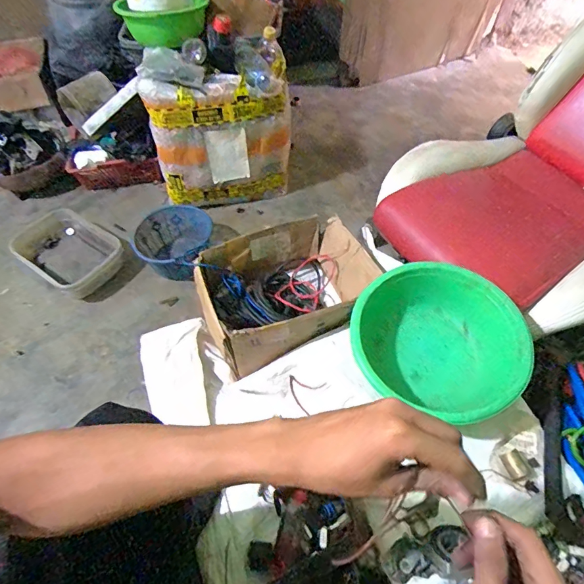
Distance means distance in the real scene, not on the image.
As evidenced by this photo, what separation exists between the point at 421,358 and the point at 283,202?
23.92 inches

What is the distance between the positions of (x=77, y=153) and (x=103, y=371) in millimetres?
580

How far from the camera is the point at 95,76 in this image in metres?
1.045

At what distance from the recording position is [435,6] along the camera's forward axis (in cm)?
139.0

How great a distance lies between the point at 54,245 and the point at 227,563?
84.1cm

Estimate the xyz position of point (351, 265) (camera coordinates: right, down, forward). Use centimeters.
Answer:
(12.1, -5.5, 82.1)

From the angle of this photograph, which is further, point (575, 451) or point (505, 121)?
point (505, 121)

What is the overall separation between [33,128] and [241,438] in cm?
112.4

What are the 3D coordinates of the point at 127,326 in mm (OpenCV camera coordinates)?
(-367, 77, 898)

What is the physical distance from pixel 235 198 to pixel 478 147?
0.645 m

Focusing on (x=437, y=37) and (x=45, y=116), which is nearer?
(x=45, y=116)

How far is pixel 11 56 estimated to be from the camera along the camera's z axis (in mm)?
1120

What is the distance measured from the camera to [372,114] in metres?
1.361

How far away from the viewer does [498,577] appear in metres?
0.258

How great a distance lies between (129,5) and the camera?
0.895m

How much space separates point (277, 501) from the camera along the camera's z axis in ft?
2.279

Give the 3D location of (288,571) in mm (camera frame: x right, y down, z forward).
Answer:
(-6, 428, 627)

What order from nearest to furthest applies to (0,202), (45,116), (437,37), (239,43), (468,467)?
1. (468,467)
2. (239,43)
3. (0,202)
4. (45,116)
5. (437,37)

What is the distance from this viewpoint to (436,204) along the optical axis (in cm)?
84.4

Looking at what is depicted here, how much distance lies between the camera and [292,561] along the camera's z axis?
2.083 ft

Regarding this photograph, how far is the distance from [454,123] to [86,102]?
116.0 cm

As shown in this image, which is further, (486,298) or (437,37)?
(437,37)

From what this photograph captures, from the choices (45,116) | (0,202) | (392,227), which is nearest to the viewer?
(392,227)
